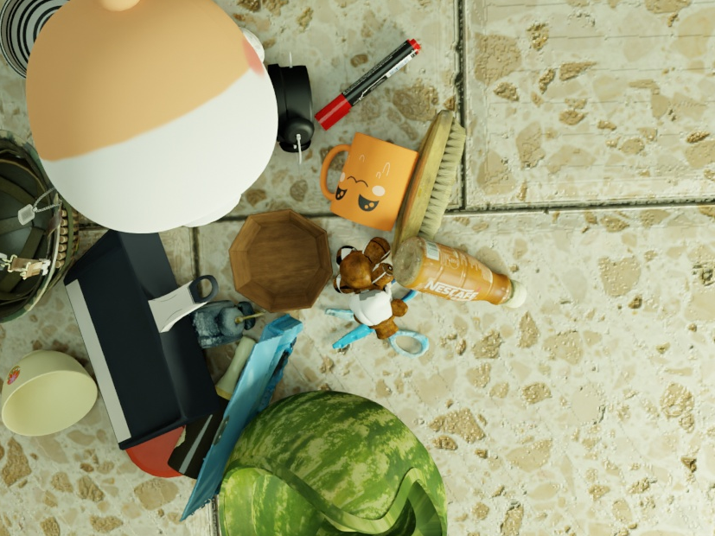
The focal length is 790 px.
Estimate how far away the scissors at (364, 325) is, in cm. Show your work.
Opposite edges: (332, 346), (428, 340)
True size across the line of sight: about 12.0 cm
Size in pixels = sqrt((428 - 332)^2 + (346 - 340)^2) = 96 px
Distance = focal length * true size / size in pixels = 790 * 12.0 / 96 = 98.8 cm
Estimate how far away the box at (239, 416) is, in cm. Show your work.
Opposite edges: (288, 314), (192, 514)
True size across the line of sight: about 26.3 cm
Size in pixels = sqrt((288 - 192)^2 + (514 - 314)^2) = 222 px
Distance = focal length * true size / size in pixels = 790 * 26.3 / 222 = 93.6 cm
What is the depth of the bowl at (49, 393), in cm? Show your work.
Opposite edges: (1, 393), (97, 393)
True size across the line of sight: about 12.2 cm
Size in pixels = 97 - 1 = 96 px
Distance = focal length * true size / size in pixels = 790 * 12.2 / 96 = 100.4 cm
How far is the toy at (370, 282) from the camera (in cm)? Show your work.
Opposite edges: (357, 249), (383, 340)
True size across the line of sight: about 11.2 cm
Size in pixels = sqrt((383 - 357)^2 + (340 - 249)^2) = 95 px
Distance = focal length * true size / size in pixels = 790 * 11.2 / 95 = 93.1 cm
